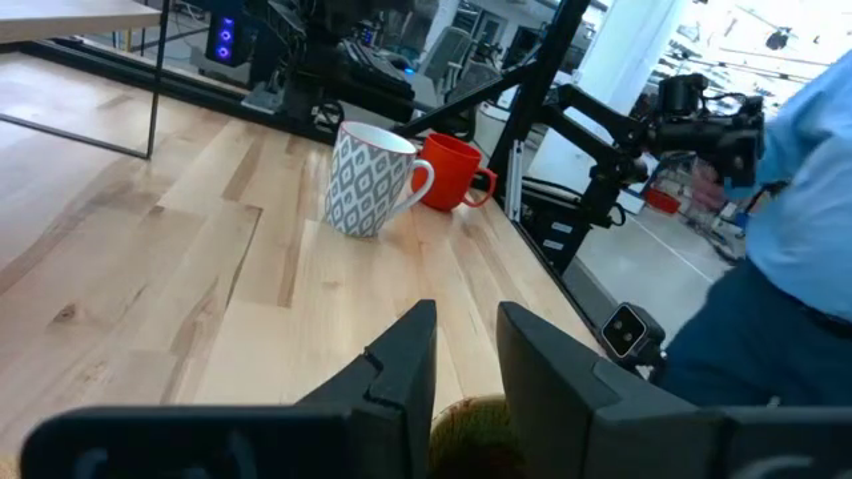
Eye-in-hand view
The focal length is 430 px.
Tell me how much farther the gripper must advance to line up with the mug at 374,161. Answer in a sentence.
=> In the gripper's forward direction, the gap from the tips to the mug at 374,161 measures 0.305 m.
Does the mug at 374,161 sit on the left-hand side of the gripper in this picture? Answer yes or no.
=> yes
